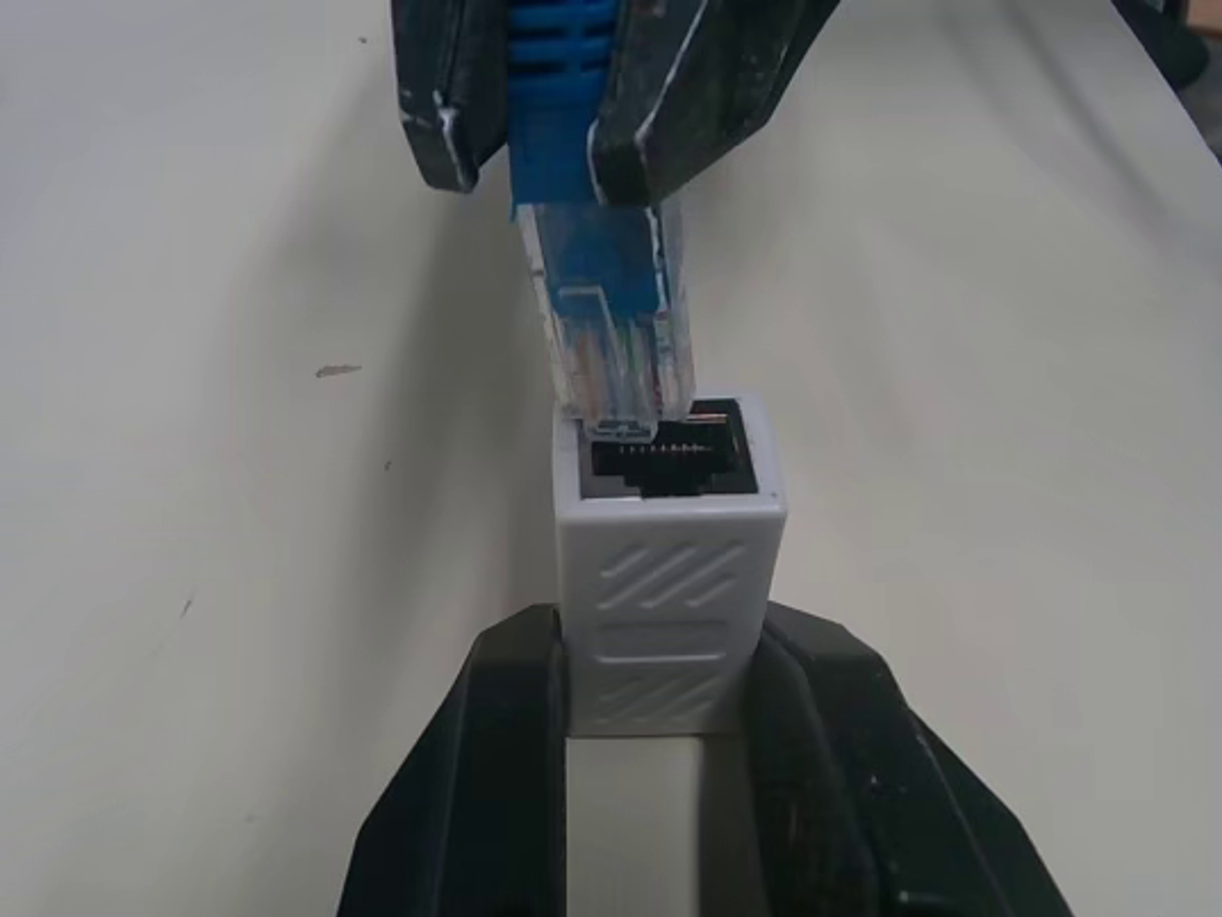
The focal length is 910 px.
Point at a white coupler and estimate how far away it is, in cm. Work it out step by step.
Location: (667, 547)
Opposite edges: (560, 573), (774, 562)
Apparent size = sqrt((774 - 560)**2 + (573 - 562)**2) = 214 px
Real size ~ 1.9 cm
Distance = focal length * real size / apparent size = 910 * 1.9 / 214 = 8.1 cm
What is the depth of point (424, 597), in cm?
11.2
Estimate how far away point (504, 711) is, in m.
0.07
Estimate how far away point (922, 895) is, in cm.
5.8
